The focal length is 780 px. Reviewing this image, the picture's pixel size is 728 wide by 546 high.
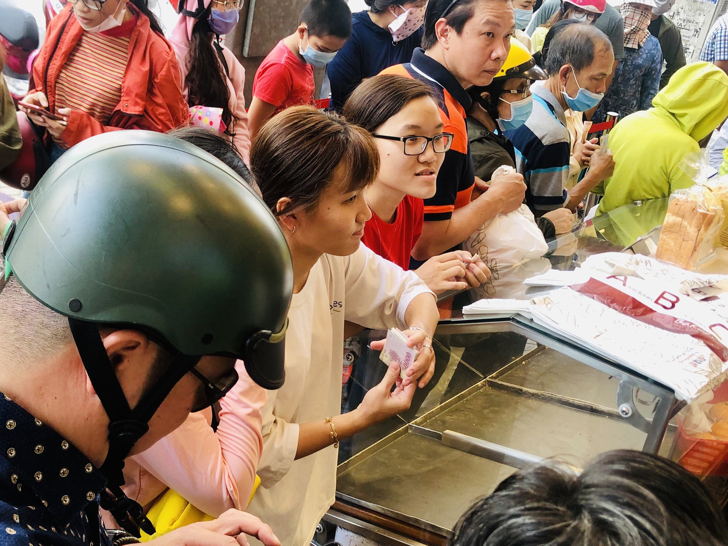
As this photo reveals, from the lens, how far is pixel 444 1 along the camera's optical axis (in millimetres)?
3248

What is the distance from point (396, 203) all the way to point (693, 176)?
1919 mm

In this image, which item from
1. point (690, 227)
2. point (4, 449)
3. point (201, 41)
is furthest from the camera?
point (201, 41)

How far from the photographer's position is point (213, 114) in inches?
151

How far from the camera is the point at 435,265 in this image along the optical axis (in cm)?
259

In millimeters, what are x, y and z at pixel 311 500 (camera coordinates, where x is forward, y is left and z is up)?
(2111, 145, -621)

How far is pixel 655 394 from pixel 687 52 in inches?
482

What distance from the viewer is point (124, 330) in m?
0.93

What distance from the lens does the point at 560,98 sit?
12.7ft

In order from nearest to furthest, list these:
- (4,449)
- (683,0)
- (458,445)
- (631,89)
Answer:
1. (4,449)
2. (458,445)
3. (631,89)
4. (683,0)

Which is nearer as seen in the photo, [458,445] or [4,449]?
[4,449]

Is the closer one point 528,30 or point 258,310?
point 258,310

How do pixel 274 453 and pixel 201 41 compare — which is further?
pixel 201 41

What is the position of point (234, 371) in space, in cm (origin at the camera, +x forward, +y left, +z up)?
(106, 18, -14)

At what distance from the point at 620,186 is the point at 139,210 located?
346 cm

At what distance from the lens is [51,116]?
11.0 ft

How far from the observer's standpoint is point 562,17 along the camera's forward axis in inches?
254

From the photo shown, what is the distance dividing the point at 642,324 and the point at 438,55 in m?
1.49

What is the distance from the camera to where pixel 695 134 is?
161 inches

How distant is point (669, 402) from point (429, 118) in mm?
1108

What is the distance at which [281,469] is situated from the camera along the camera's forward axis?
1.92 m

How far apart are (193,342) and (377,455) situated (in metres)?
1.60

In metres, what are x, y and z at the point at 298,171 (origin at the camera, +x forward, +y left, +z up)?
(1.89, 0.16, 0.25)
